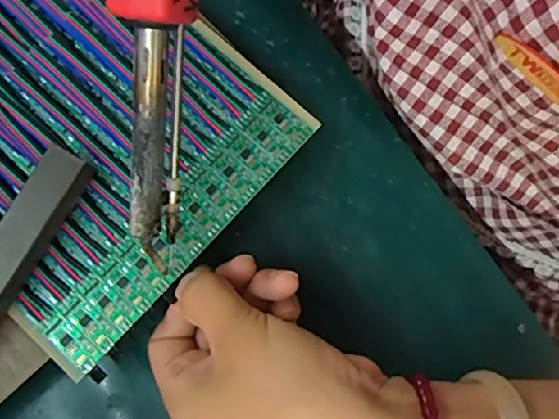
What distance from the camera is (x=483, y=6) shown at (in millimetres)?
216

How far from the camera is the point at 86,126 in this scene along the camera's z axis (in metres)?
0.276

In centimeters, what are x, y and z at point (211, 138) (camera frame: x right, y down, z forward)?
(-3.4, -3.5, 27.4)

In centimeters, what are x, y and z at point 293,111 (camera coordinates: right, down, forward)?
(0.7, -4.8, 27.6)

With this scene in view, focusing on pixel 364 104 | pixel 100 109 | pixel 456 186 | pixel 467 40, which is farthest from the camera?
pixel 456 186

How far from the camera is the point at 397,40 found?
0.258 m

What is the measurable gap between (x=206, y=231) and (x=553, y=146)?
0.162m

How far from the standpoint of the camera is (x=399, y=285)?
28.5cm

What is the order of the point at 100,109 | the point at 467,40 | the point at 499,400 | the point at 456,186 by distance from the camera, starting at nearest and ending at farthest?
the point at 499,400
the point at 467,40
the point at 100,109
the point at 456,186

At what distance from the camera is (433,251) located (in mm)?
290

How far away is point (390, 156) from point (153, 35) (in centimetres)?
14.7

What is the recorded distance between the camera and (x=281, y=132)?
274mm

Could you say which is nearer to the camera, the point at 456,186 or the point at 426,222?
the point at 426,222

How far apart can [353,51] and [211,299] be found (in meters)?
0.233

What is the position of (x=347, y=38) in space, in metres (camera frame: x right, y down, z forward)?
(0.048, -0.120, 0.395)

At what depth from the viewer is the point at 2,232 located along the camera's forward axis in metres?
0.248

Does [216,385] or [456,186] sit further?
[456,186]

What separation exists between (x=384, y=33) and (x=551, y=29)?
84mm

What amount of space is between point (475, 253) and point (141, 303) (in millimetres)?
171

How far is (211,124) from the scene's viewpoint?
27.6 centimetres

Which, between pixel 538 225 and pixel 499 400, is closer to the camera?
pixel 499 400

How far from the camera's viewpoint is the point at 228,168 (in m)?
0.271
